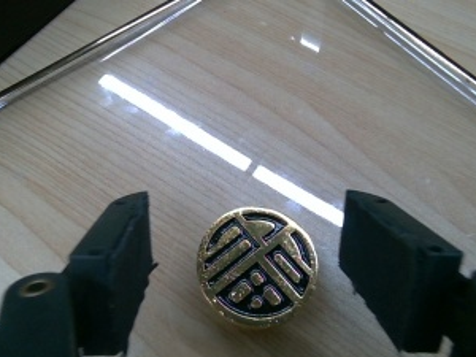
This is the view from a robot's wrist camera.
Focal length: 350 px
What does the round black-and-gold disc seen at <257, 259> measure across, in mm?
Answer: 38 mm.
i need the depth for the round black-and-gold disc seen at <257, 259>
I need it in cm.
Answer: 11.4 cm.
